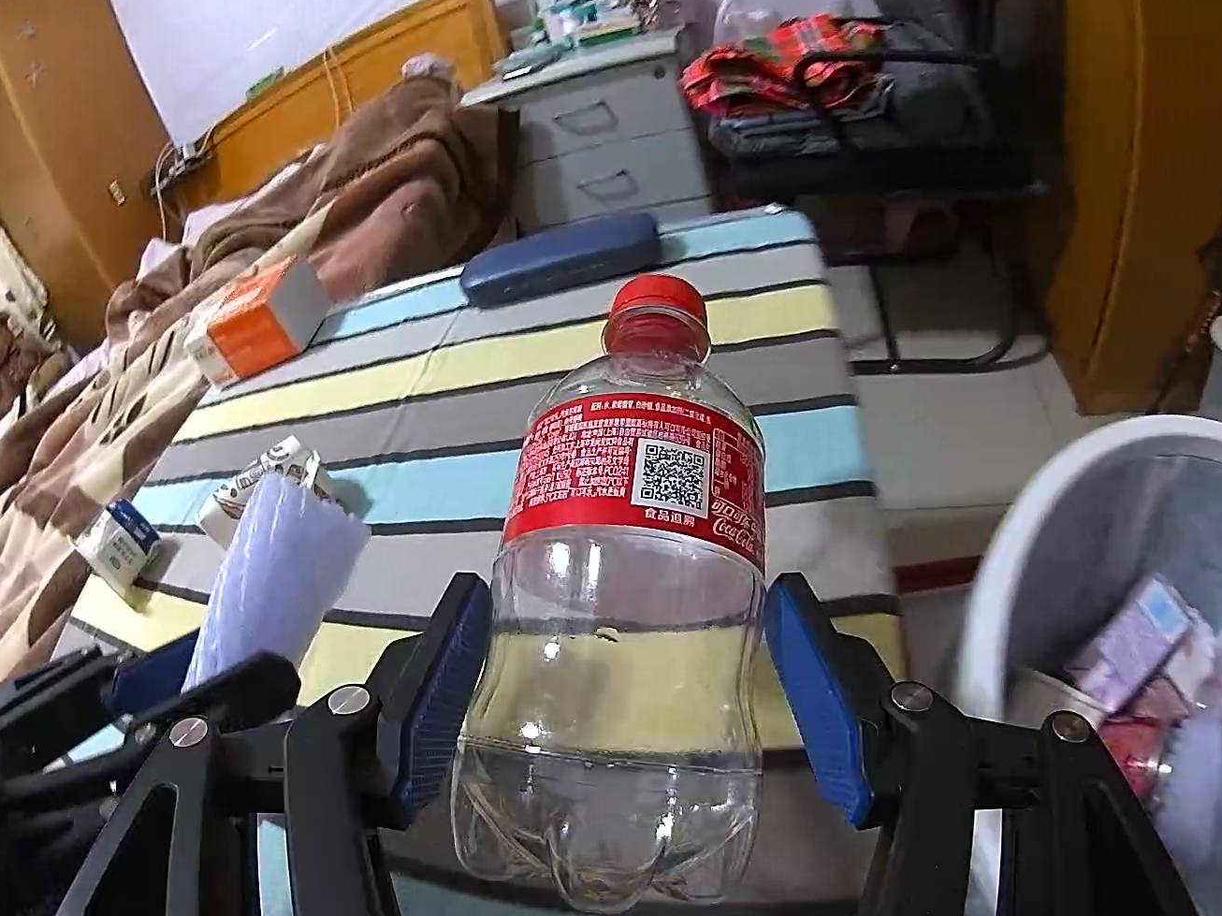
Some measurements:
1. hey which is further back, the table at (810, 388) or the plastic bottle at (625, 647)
The table
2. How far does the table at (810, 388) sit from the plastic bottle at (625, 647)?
19.8 cm
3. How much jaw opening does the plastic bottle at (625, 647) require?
5.2 cm
